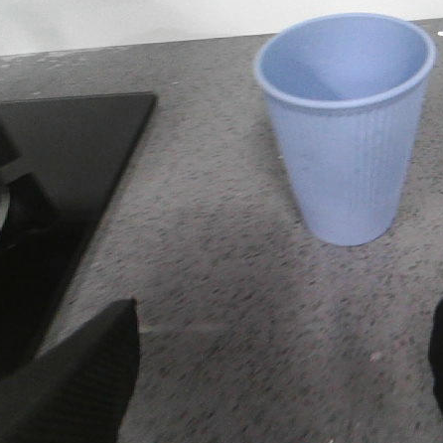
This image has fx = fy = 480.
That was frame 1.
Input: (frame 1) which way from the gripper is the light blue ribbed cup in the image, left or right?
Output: right
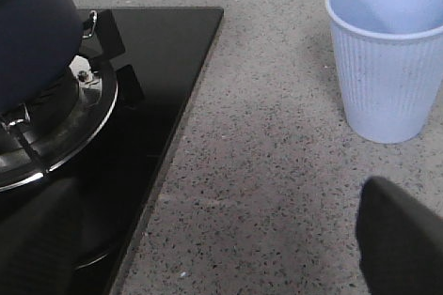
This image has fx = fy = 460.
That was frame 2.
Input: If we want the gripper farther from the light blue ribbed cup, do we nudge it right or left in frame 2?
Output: left
